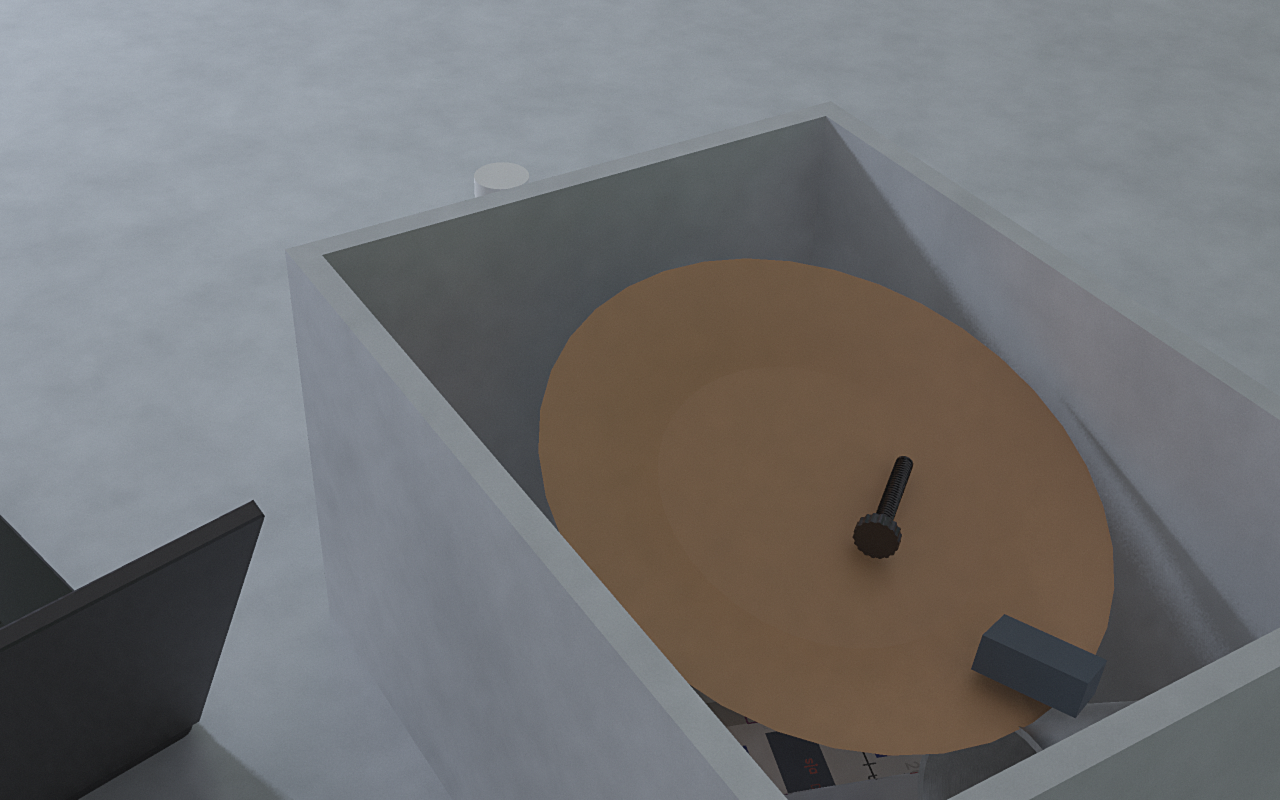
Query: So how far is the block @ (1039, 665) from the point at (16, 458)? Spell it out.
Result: sixty-one centimetres
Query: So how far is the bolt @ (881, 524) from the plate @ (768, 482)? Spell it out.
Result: five centimetres
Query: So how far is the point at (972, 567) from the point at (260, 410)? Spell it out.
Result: forty-eight centimetres
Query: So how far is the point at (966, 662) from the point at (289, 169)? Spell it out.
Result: seventy-six centimetres
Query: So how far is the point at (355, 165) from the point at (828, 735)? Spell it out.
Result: seventy-six centimetres
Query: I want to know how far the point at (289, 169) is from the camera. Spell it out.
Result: one hundred twenty-four centimetres
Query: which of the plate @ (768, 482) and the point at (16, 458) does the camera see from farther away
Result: the point at (16, 458)
